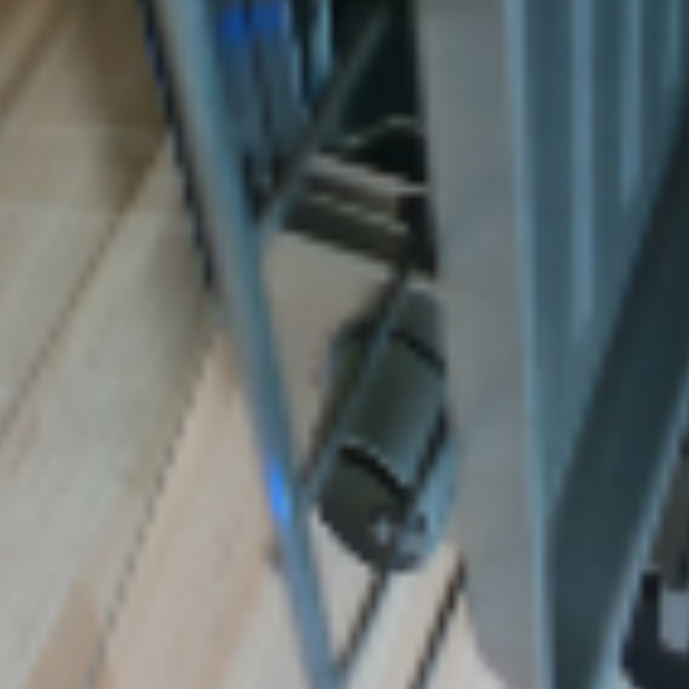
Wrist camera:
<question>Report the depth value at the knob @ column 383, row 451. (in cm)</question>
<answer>The knob @ column 383, row 451 sits about 24.3 centimeters away.</answer>
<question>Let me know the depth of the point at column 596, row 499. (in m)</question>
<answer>The depth is 0.182 meters.</answer>
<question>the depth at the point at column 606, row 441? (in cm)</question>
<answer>Close to 18.7 centimeters.</answer>
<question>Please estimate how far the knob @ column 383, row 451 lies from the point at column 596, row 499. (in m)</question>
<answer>It's about 0.068 meters.</answer>
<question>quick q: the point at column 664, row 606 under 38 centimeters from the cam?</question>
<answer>yep</answer>
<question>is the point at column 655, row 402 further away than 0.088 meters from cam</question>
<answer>yep</answer>
